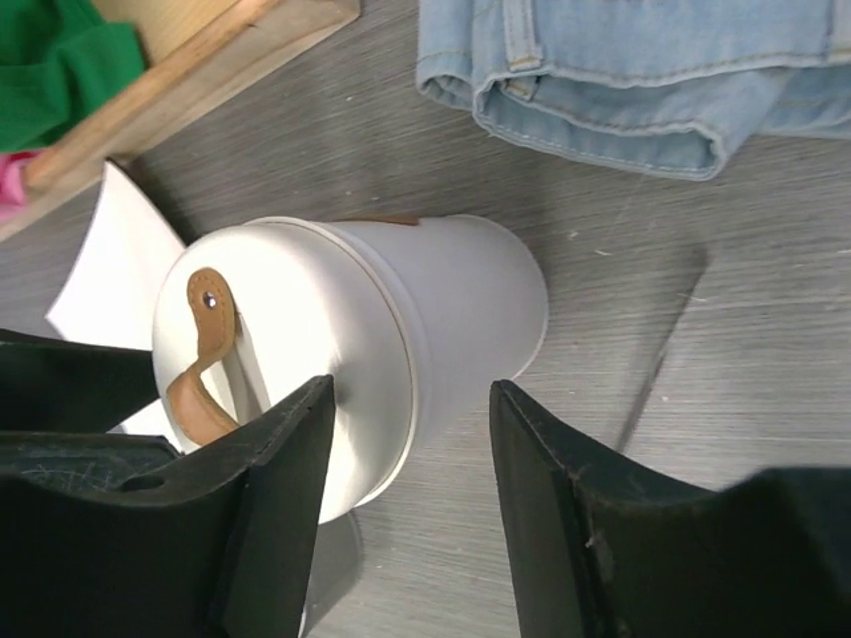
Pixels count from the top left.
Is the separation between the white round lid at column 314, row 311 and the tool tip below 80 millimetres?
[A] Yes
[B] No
A
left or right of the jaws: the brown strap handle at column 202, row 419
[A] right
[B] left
B
